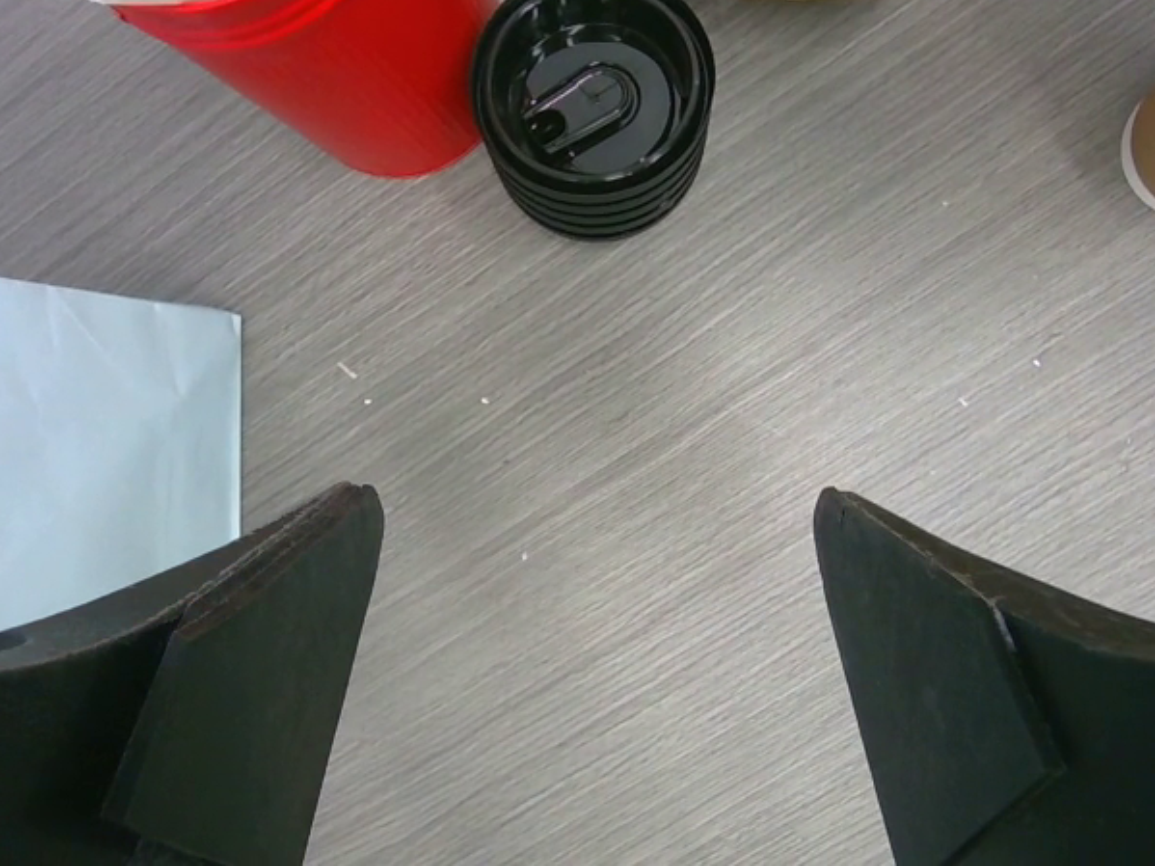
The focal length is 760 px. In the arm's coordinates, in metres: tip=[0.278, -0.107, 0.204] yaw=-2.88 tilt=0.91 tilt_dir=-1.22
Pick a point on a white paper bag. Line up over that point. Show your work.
White paper bag: at (116, 388)
Going straight down, the gripper lands at: (651, 457)
Error right in the image ≈ -0.191 m
Error up in the image ≈ 0.028 m
Image right, in the arm's axes = (cos(yaw), sin(yaw)) = (cos(-2.88), sin(-2.88)) = (-0.966, -0.259)
Image up, in the arm's axes = (-sin(yaw), cos(yaw)) = (0.259, -0.966)
Move = error right × image right + error up × image up = -0.191 × (-0.966, -0.259) + 0.028 × (0.259, -0.966) = (0.192, 0.022) m
Target = tip + move = (0.278, -0.107) + (0.192, 0.022) = (0.470, -0.085) m
Length of the move = √(0.192² + 0.022²) = 0.193 m
Lined up before the move (within 0.02 m)? 0.193 ≥ 0.02, so no
